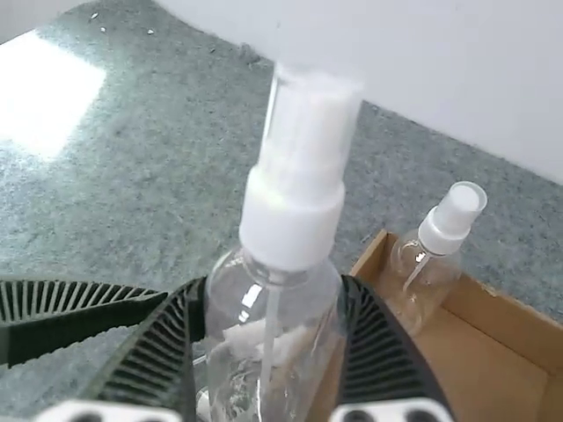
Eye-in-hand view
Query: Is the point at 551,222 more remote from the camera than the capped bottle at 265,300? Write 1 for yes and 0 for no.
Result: 1
